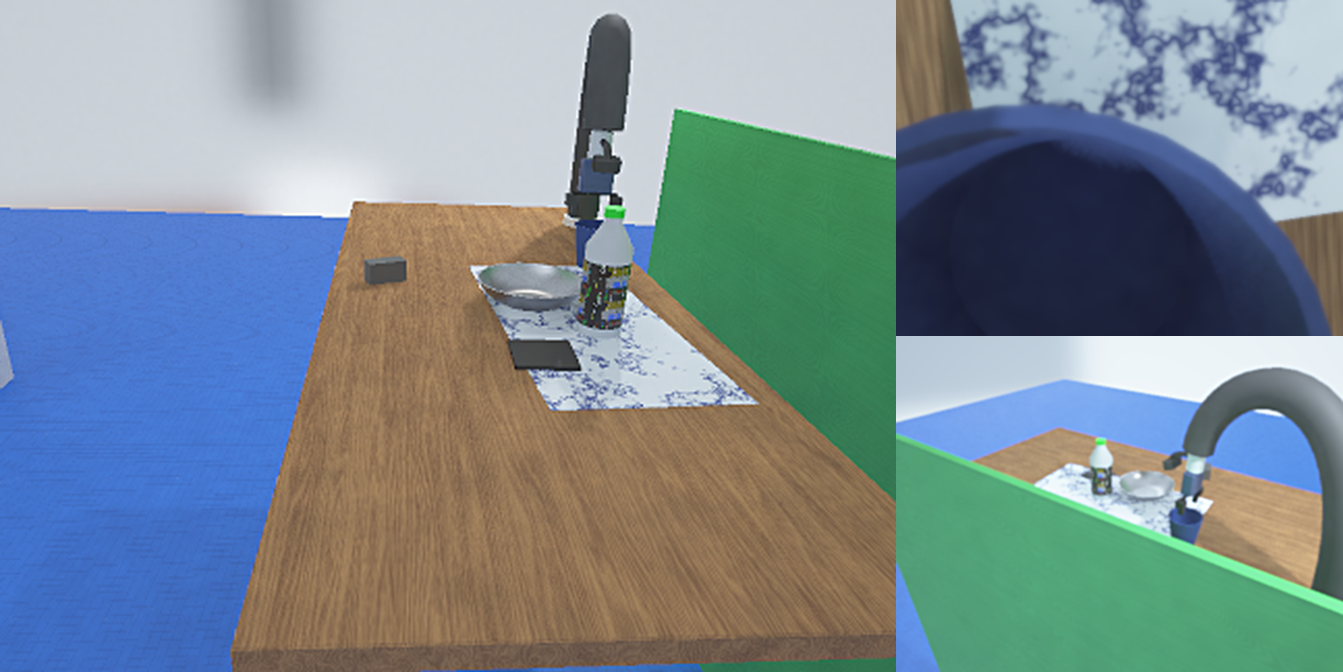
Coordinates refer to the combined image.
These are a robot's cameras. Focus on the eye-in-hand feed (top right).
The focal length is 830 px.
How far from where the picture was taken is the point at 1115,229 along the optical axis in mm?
199

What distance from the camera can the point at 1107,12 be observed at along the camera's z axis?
0.194 meters

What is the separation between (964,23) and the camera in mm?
195

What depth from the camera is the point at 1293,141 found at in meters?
0.199

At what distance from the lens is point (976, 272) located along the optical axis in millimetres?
201
